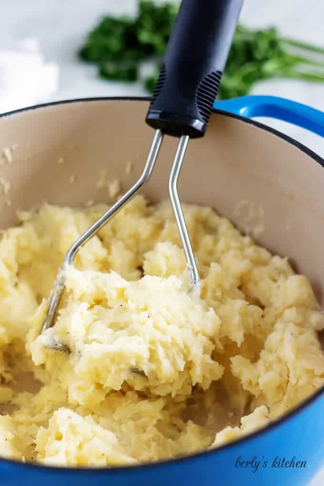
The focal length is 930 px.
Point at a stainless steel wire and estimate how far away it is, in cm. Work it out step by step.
Pixel: (113, 211)
Endpoints: (43, 332), (187, 136)
Size in the image = sqrt((187 - 43)^2 + (332 - 136)^2) = 243 px
True size: about 13.0 cm
Distance from the camera = focal length * true size / size in the image = 930 * 13.0 / 243 = 49.8 cm
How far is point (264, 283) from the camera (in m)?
0.51
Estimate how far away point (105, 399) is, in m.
0.47
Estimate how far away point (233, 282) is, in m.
0.51
